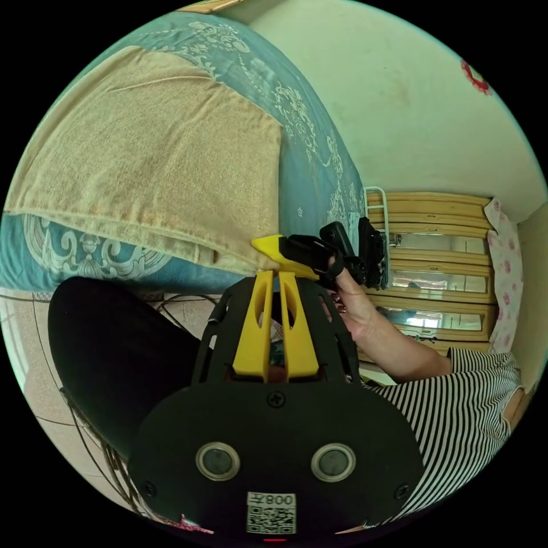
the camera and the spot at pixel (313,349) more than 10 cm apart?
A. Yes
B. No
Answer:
B. No
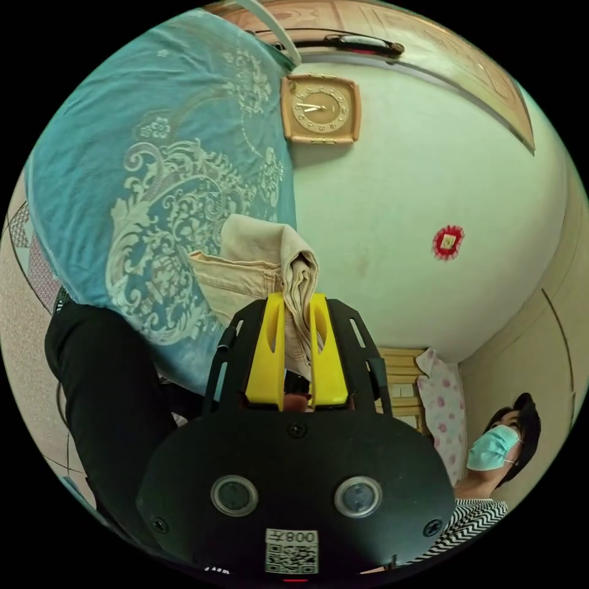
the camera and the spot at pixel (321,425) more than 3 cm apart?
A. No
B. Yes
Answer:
B. Yes
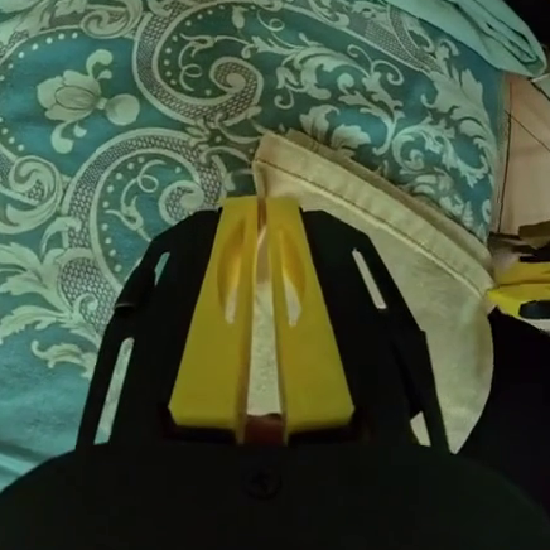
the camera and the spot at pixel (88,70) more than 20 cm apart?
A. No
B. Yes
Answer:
B. Yes
